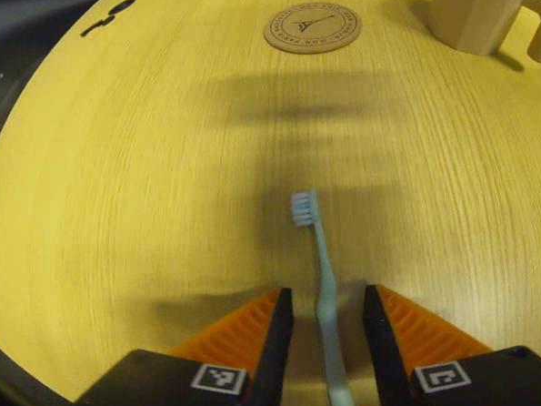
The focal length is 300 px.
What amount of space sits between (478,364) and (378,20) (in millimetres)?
317

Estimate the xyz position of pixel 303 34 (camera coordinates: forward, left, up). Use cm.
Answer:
(23.1, -2.4, 18.0)

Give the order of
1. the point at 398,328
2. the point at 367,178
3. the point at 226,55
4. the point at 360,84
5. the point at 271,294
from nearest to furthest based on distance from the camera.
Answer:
1. the point at 398,328
2. the point at 271,294
3. the point at 367,178
4. the point at 360,84
5. the point at 226,55

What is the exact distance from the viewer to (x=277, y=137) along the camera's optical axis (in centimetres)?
20.0

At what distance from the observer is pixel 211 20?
26.8 cm

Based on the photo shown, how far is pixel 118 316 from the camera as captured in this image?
18.4 centimetres

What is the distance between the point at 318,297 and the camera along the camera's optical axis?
0.160 metres

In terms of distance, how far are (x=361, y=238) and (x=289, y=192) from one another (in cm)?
5.6

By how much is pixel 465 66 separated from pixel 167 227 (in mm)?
287

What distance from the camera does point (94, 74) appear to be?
0.923 ft

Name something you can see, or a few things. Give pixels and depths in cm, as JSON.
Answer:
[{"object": "pale green toothbrush", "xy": [319, 246], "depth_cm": 16.7}, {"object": "wooden table", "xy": [126, 182], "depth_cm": 21.5}, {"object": "tan cup", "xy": [476, 0], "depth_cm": 13.1}, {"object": "round coaster", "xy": [312, 27], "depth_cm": 23.3}]

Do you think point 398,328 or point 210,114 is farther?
point 210,114

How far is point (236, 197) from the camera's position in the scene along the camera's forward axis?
0.192 meters

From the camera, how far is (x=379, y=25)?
0.220 m

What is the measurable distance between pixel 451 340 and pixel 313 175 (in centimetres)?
13.6

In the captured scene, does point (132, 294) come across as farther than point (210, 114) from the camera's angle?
No

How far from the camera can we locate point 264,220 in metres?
0.183

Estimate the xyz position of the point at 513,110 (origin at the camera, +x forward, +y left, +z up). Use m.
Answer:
(0.165, -0.197, 0.082)
